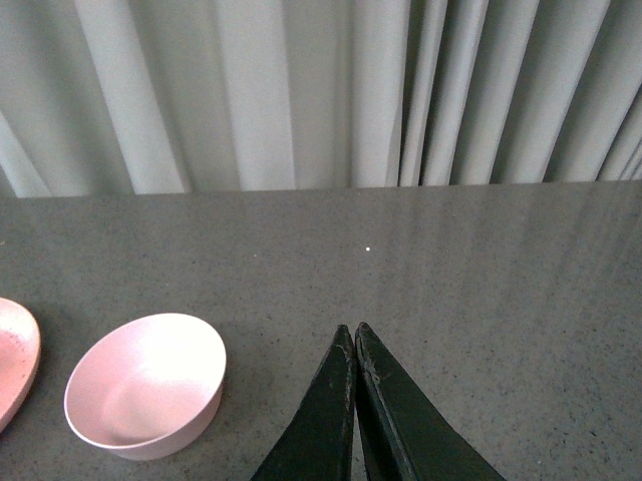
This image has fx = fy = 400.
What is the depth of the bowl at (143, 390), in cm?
31.8
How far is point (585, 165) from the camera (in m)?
0.64
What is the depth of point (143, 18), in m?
0.51
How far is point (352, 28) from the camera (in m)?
0.52
